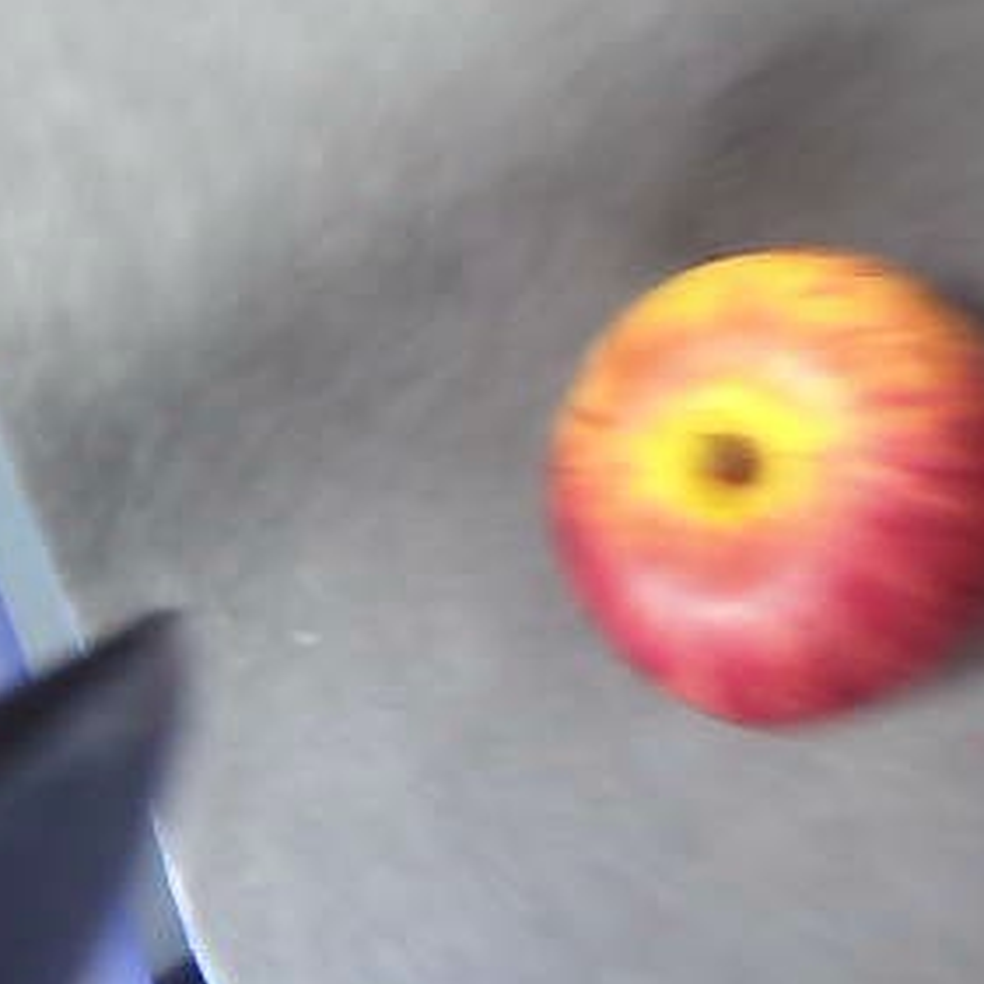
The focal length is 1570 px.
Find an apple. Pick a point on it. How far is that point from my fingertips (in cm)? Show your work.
Where the fingertips would meet: at (713, 649), depth ≈ 13.4 cm
Apple: at (793, 453), depth ≈ 23.2 cm
Forward = object depth - fingertip depth = 23.2 - 13.4 = 9.8 cm
Right of the fingertips ≈ 1.2 cm
Down from the fingertips ≈ -1.0 cm
Total distance = √(forward² + right² + down²) = √(9.8² + 1.2² + (-1.0)²) = 9.9 cm
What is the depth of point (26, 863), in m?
0.086
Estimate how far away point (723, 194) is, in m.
0.309
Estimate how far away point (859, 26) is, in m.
0.310
